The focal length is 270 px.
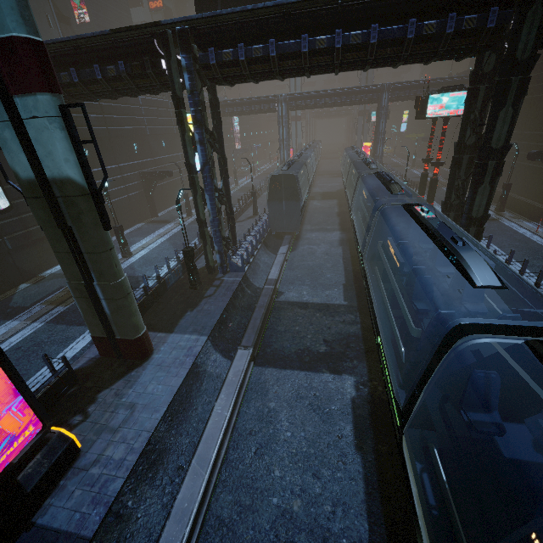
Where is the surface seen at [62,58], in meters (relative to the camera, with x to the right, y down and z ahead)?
(-9.90, -10.06, 12.85)

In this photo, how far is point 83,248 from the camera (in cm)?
880

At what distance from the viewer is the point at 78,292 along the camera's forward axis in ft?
32.0

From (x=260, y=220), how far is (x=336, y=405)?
17.6 metres

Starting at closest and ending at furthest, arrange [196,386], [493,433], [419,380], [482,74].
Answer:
[493,433]
[419,380]
[196,386]
[482,74]

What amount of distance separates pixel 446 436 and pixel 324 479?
3993 millimetres

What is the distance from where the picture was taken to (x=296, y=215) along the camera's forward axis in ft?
73.1

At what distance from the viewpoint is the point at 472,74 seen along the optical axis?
12562 mm

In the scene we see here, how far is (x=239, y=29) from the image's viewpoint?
36.3 feet

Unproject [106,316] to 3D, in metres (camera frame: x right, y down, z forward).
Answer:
(-6.14, 1.69, 10.10)

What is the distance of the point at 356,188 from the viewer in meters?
20.8

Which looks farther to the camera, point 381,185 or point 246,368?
point 381,185

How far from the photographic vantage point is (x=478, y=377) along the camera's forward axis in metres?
4.39

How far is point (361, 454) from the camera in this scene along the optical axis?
834 cm

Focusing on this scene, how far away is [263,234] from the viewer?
22.3 metres

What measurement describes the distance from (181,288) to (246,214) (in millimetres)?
15355

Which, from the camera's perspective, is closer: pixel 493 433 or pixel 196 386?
pixel 493 433

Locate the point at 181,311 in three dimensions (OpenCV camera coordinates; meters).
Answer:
(-4.57, 2.06, 13.88)

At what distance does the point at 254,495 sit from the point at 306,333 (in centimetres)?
697

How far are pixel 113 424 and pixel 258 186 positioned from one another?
39.7 m

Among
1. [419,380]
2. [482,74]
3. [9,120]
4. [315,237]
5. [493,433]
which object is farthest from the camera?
[315,237]

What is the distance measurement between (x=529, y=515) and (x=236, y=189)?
4303 cm

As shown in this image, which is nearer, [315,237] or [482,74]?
[482,74]
